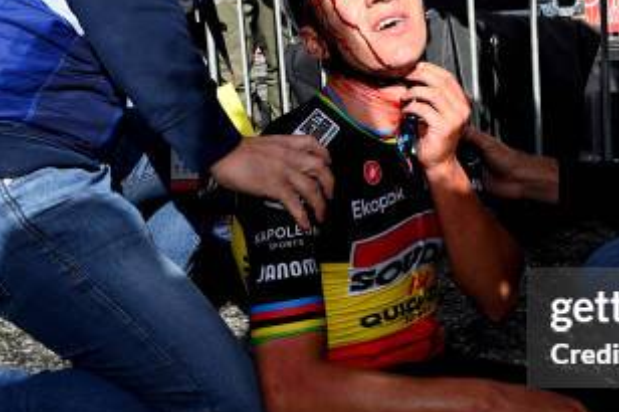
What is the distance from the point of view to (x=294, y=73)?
14.3 ft

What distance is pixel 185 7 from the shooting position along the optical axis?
2519 mm

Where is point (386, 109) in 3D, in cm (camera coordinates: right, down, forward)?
(21, -26, 233)

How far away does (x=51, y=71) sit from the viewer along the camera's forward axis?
2.23m

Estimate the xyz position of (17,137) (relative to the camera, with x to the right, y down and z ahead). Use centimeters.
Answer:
(-70, -17, 220)

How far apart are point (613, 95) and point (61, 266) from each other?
9.85 feet

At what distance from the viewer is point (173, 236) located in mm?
3057

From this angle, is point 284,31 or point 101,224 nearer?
point 101,224

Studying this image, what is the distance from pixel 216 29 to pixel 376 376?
2.11 metres

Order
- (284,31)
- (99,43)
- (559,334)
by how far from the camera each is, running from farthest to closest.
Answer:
(284,31)
(559,334)
(99,43)

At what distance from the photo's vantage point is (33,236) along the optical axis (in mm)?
2128

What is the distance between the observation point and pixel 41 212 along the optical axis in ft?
7.05

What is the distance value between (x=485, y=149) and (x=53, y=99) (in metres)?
1.22

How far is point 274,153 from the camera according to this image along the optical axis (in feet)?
6.66

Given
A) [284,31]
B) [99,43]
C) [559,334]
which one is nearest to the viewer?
[99,43]

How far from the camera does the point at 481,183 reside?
266 cm

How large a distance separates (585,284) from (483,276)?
279 mm

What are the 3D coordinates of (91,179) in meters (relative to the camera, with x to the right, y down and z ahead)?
(-0.55, -0.07, 2.31)

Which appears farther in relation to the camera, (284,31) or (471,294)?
(284,31)

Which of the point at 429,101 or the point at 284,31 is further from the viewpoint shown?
the point at 284,31

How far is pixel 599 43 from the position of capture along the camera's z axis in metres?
4.30

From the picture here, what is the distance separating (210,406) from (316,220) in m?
0.51

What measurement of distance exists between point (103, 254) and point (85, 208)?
14 cm
